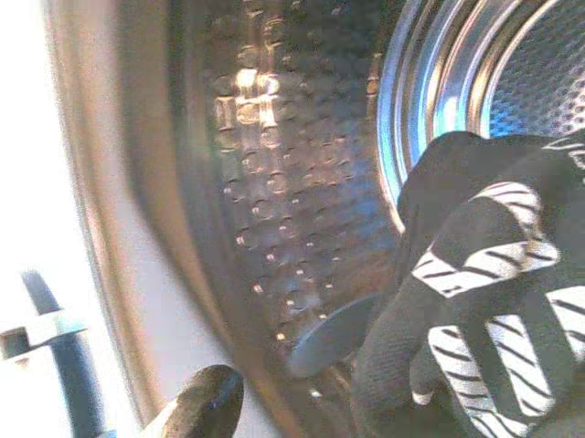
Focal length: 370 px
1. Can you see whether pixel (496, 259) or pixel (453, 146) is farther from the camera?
pixel (453, 146)
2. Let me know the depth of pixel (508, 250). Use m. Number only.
0.085
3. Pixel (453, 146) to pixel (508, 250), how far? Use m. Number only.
0.038
